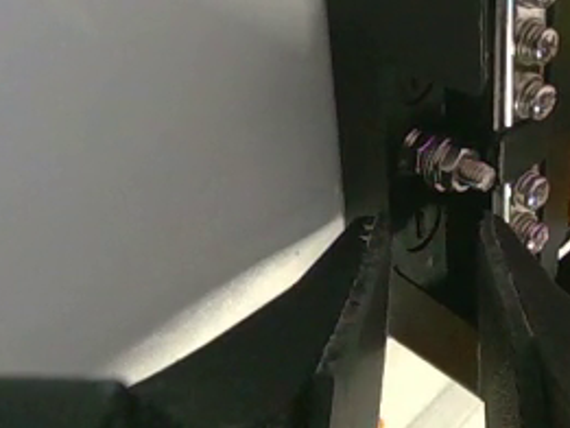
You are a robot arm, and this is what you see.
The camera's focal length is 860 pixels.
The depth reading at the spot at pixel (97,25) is 10.9 cm.
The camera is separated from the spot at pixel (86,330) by 12.8 cm.
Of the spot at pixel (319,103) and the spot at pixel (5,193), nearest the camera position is the spot at pixel (5,193).
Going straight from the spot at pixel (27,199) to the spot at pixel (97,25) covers 2.3 cm.
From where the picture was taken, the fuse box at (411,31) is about 11.6 cm away.
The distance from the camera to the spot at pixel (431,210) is 14.6 cm.
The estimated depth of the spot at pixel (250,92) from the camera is 12.9 cm.
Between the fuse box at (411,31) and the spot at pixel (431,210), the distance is 3.9 cm.
